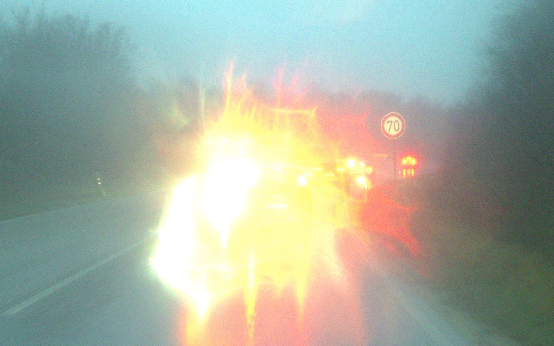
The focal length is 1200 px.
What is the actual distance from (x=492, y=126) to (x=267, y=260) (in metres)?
10.2

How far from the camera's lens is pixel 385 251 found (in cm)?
3417

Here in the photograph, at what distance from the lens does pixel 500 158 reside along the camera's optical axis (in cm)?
3382

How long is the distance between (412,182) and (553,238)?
263 inches

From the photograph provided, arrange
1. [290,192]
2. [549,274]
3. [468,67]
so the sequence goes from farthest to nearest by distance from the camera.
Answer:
[468,67] > [290,192] > [549,274]

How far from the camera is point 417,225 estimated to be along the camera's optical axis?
3396cm

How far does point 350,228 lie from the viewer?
34213 mm

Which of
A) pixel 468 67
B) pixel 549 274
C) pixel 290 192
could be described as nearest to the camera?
pixel 549 274

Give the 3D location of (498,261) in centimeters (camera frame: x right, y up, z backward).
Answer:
(331, -131, -1794)

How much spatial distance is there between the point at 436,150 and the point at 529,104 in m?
6.65

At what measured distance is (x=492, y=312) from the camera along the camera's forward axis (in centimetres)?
1231

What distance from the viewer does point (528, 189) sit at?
29.9m

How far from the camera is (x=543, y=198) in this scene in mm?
30152

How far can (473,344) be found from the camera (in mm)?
10460

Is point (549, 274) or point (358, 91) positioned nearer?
point (549, 274)

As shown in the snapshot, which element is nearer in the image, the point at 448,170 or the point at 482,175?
the point at 448,170

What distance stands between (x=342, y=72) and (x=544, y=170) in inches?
280

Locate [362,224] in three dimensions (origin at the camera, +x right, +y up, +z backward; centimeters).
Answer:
(242, -145, -3414)

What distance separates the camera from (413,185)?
34.1m

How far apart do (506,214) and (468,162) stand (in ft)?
15.6

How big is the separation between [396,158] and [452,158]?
5.12 ft

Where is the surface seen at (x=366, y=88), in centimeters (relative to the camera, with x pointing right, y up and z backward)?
(253, 240, -3413)
